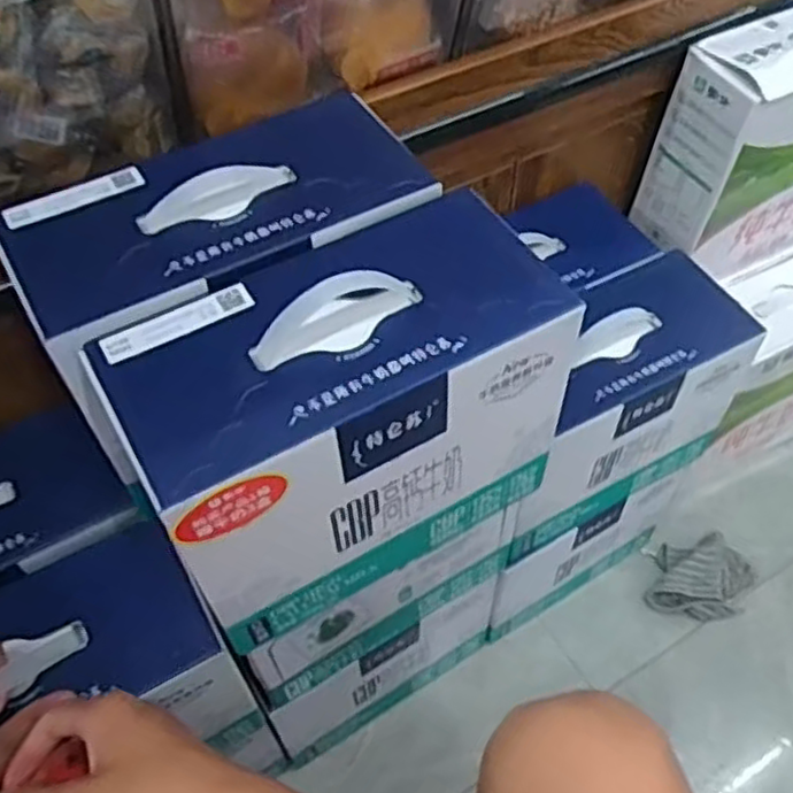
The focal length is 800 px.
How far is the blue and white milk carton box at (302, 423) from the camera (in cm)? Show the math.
Edges: (153, 508), (564, 284)
Actual size ~ 31.7 cm
Apparent size = sqrt((564 - 153)**2 + (508 - 284)**2) = 468 px
Depth = focal length * actual size / apparent size = 800 * 31.7 / 468 = 54.2 cm
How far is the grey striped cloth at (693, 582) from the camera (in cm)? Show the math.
Edges: (654, 580), (756, 579)
Actual size ~ 12.9 cm
Apparent size = sqrt((756 - 654)**2 + (580 - 579)**2) = 102 px
Depth = focal length * actual size / apparent size = 800 * 12.9 / 102 = 101.2 cm
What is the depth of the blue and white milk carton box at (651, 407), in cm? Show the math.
Edges: (675, 251), (519, 560)
Actual size ~ 34.6 cm
Apparent size = sqrt((675 - 519)**2 + (560 - 251)**2) = 346 px
Depth = focal length * actual size / apparent size = 800 * 34.6 / 346 = 80.0 cm
